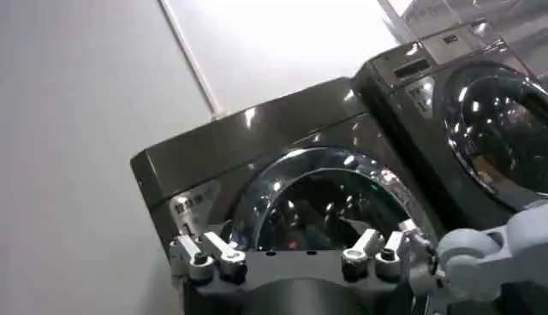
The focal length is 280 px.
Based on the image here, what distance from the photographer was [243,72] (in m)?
1.80

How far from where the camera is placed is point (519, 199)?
910mm

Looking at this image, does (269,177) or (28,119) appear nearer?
(269,177)

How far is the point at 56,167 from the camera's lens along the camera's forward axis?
136.9 centimetres

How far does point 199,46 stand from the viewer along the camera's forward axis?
5.894ft

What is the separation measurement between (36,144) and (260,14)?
1573mm

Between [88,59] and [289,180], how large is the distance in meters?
1.57

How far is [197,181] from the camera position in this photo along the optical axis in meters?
0.63

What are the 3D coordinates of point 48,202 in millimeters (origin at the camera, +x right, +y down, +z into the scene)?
(-1045, 208, 1307)

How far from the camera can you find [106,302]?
4.005ft

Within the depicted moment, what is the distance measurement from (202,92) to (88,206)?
0.85m

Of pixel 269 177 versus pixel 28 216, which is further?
pixel 28 216

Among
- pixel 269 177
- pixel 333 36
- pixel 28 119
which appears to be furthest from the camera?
pixel 333 36

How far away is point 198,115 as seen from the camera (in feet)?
5.36

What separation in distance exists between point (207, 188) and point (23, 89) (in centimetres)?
148.6

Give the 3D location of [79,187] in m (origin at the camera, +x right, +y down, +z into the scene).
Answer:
(-0.937, 0.142, 1.361)

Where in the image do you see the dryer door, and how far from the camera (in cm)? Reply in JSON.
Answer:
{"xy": [329, 197], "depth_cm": 69.5}

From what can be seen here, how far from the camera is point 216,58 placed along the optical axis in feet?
5.89
